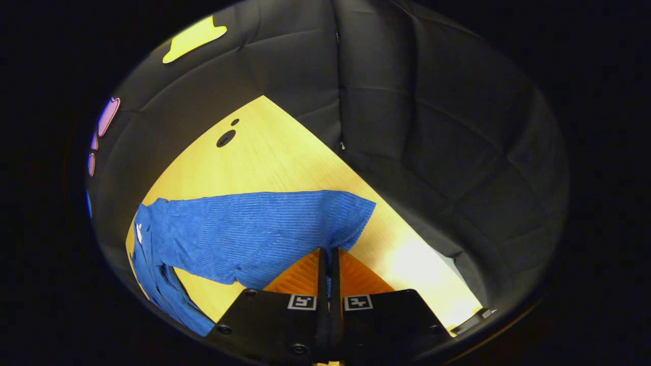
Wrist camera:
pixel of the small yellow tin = Small yellow tin not visible.
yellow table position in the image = (264,147)
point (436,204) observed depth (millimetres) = 543
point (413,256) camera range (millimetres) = 121
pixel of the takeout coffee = Takeout coffee not visible.
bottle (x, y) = Bottle not found.
